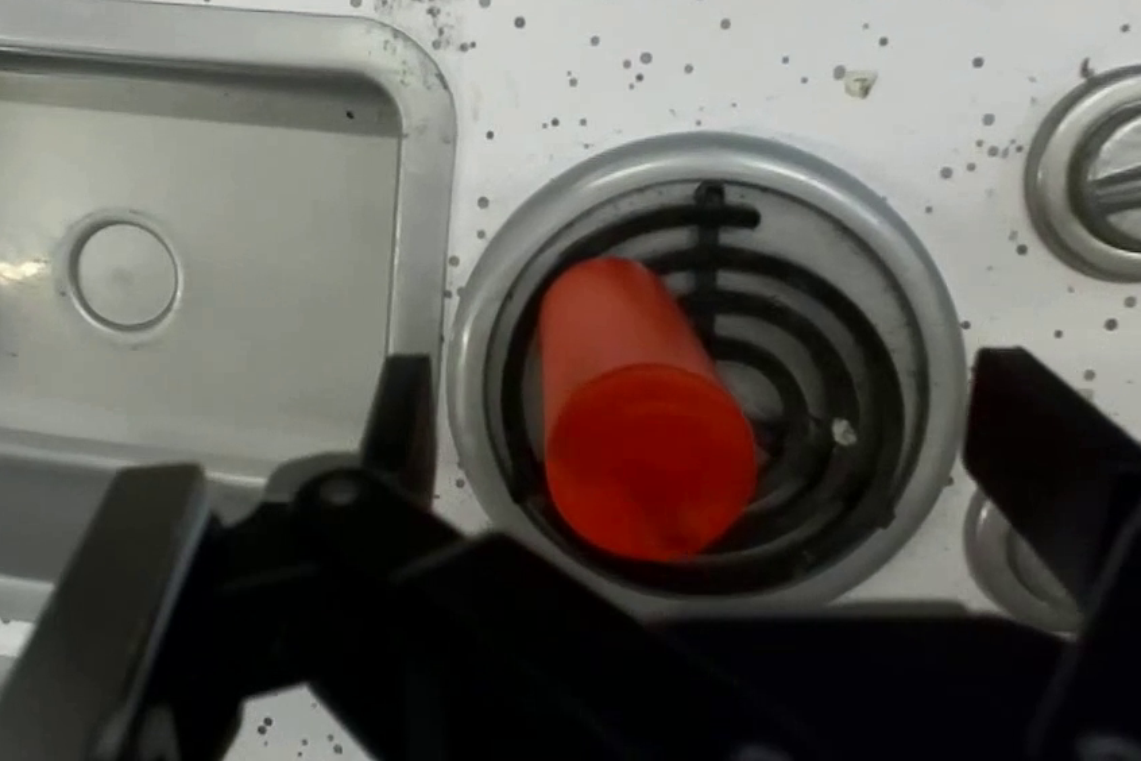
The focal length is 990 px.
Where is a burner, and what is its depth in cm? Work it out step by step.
Pixel: (785, 257)
Endpoints: (703, 597), (709, 137)
Apparent size = sqrt((709 - 703)^2 + (597 - 137)^2) = 460 px
Physical size ≈ 12.2 cm
Depth = focal length * physical size / apparent size = 990 * 12.2 / 460 = 26.3 cm
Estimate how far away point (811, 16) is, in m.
0.249
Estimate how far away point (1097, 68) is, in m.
0.243
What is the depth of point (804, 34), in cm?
25.0
